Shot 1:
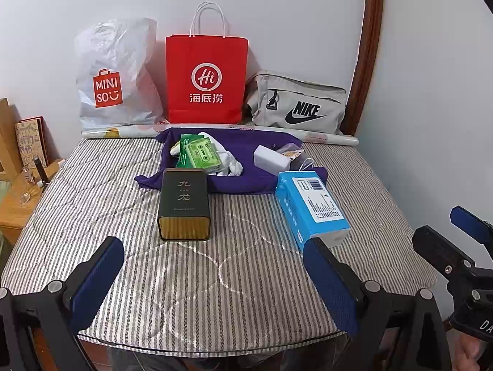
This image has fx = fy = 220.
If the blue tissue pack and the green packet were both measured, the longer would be the blue tissue pack.
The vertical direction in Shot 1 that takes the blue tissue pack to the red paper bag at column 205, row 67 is up.
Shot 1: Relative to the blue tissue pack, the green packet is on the left in the image.
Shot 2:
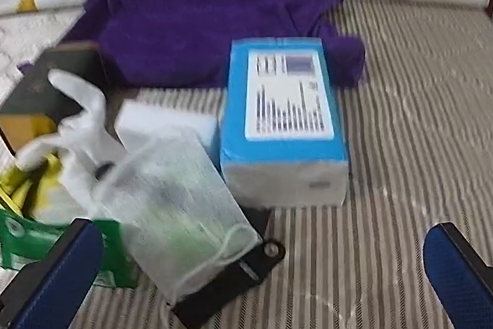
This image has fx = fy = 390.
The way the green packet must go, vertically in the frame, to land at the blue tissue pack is up.
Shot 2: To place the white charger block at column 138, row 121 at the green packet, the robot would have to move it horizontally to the left in the image.
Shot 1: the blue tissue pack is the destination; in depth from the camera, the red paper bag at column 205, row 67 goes closer
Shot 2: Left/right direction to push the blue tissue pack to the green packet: left.
